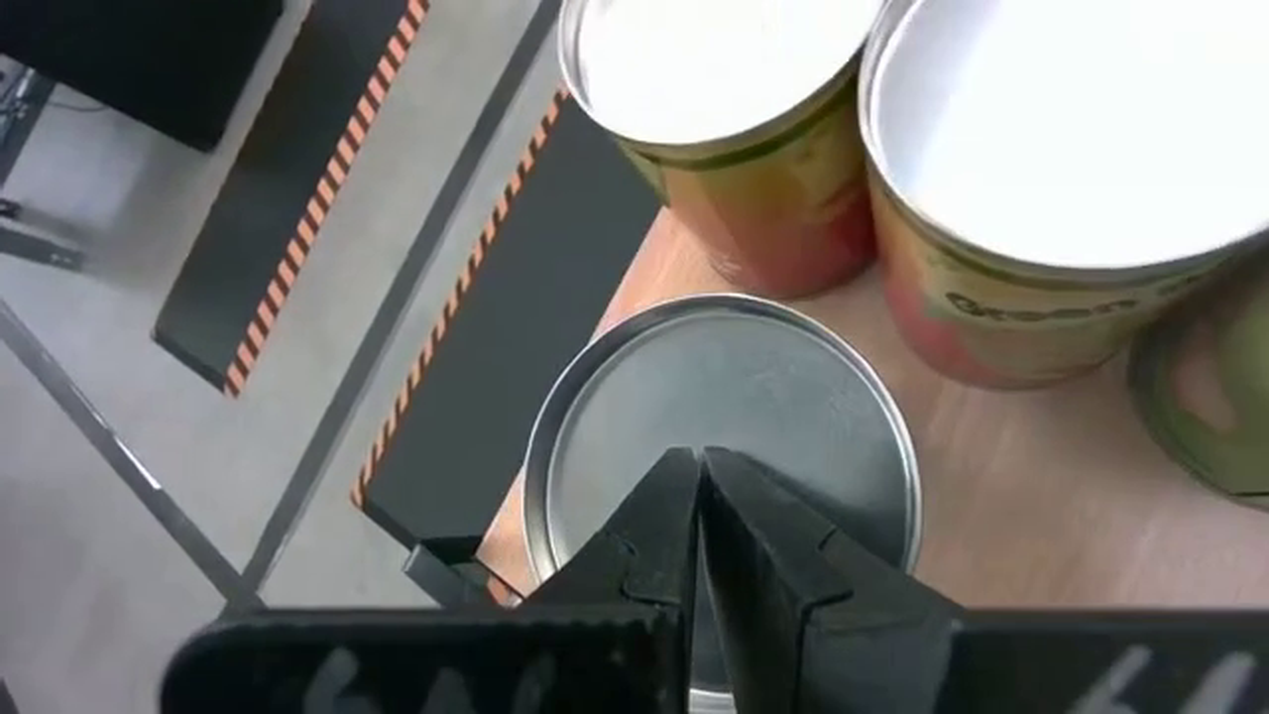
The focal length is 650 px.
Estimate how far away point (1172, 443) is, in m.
0.152
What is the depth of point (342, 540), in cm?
150.2
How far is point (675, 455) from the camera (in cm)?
10.2
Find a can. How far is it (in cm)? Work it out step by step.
Pixel: (720, 369)
Opposite edges: (529, 440), (904, 429)
Apparent span = sqrt((904 - 529)^2 + (440 - 429)^2) = 375 px
Real span ≈ 8.5 cm
Depth = focal length * real span / apparent span = 650 * 8.5 / 375 = 14.7 cm
